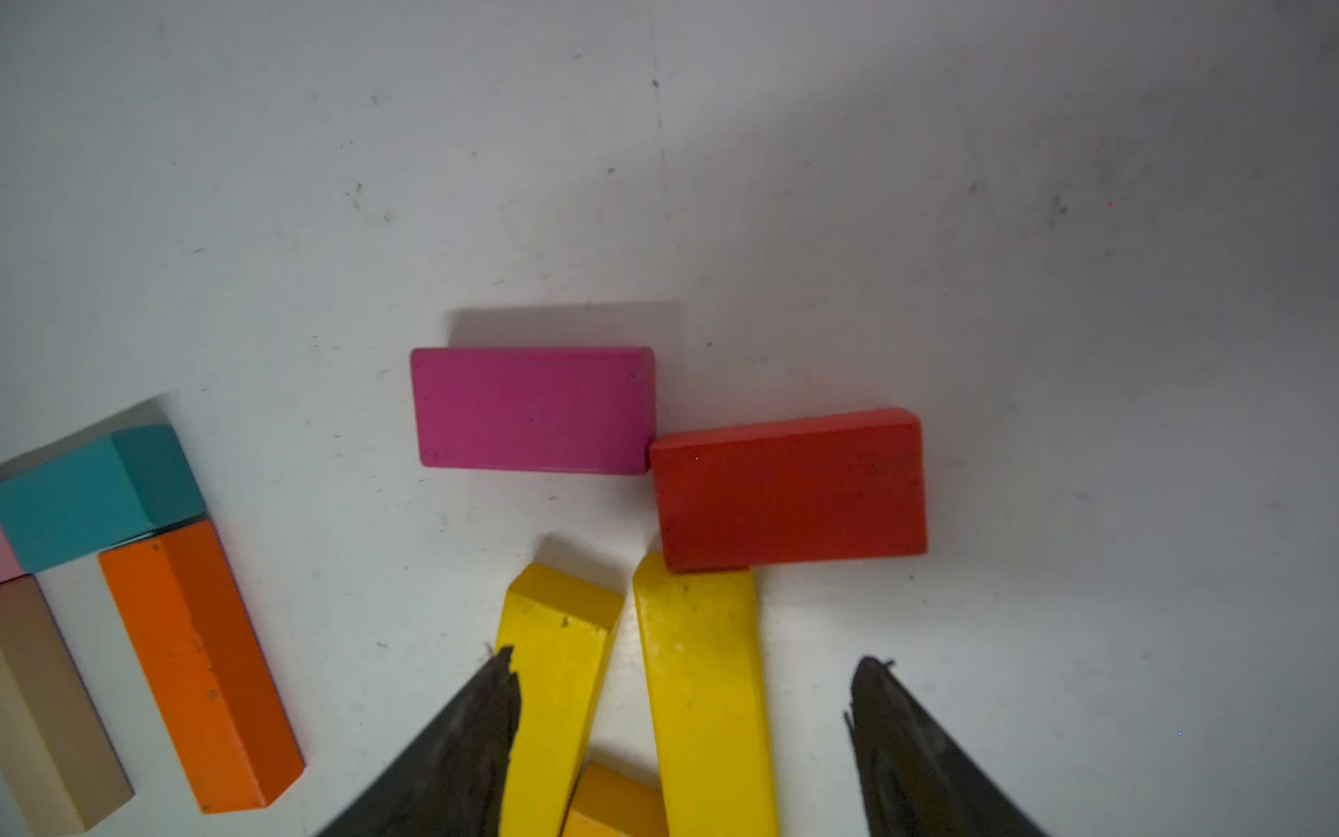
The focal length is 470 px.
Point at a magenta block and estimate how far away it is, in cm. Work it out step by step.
Location: (509, 408)
Endpoints: (415, 411), (654, 411)
Apparent span = 654 - 415 = 239 px
Actual span ≈ 6.0 cm
Distance = focal length × actual span / apparent span = 470 × 6.0 / 239 = 11.8 cm
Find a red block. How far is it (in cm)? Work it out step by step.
Location: (811, 489)
Endpoints: (658, 501), (923, 480)
Apparent span = √((923 - 658)² + (501 - 480)²) = 266 px
Actual span ≈ 5.8 cm
Distance = focal length × actual span / apparent span = 470 × 5.8 / 266 = 10.2 cm
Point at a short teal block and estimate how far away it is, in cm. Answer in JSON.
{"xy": [118, 489], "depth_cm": 13.9}
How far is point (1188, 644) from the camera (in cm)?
11.2
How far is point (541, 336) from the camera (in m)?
0.124
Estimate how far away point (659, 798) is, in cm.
14.0
